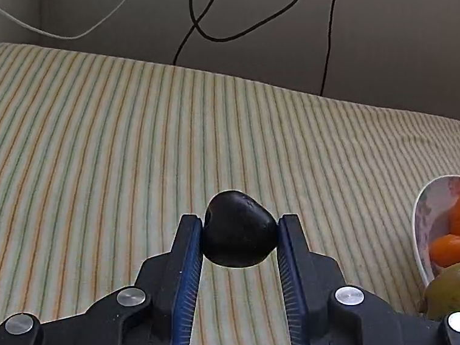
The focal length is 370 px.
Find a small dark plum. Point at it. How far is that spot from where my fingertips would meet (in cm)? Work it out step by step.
Where the fingertips would meet: pixel (239, 226), depth ≈ 13.1 cm
Small dark plum: pixel (237, 229), depth ≈ 11.1 cm
Ahead = object depth − fingertip depth = 11.1 − 13.1 = -2.0 cm
Right of the fingertips ≈ 0.0 cm
Down from the fingertips ≈ -0.4 cm
Straight-line distance = √(ahead² + right² + down²) = √((-2.0)² + 0.0² + (-0.4)²) = 2.0 cm
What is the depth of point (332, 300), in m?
0.076
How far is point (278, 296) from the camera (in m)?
0.195
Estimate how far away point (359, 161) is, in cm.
30.6
